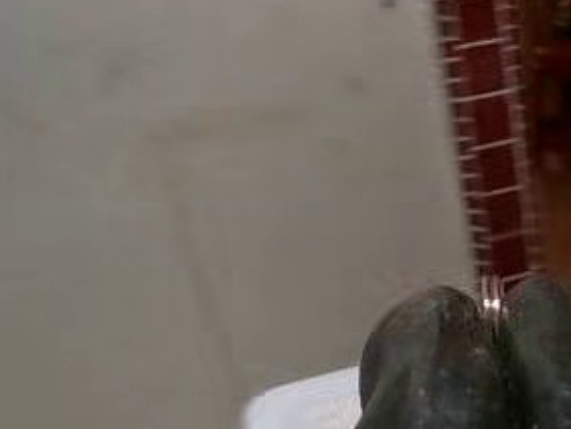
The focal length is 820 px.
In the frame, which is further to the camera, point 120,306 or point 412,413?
point 120,306

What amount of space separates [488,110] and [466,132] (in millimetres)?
32

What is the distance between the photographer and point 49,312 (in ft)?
2.994

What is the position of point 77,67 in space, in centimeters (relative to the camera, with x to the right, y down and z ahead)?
(-20.1, -14.4, 87.8)

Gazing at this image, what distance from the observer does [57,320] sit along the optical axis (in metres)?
0.914

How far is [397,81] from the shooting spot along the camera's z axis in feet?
2.793

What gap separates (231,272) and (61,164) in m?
0.200

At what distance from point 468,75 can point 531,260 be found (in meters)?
0.206

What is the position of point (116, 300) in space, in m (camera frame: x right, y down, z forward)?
(-0.176, 0.093, 0.908)

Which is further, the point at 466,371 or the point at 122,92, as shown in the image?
the point at 122,92

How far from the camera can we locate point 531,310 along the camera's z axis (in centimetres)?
8.3

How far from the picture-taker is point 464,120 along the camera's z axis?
82.6 centimetres

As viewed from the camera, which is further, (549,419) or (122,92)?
(122,92)

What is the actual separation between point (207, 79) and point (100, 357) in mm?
319

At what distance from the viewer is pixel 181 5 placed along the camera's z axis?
866mm

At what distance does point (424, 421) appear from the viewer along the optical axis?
6.4 cm

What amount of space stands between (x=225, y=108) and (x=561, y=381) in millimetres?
818

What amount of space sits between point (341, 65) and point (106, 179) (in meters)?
0.268

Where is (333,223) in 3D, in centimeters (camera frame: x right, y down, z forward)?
(5.2, 1.0, 88.4)

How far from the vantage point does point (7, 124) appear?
88.5 cm

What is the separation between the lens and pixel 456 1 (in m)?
0.803
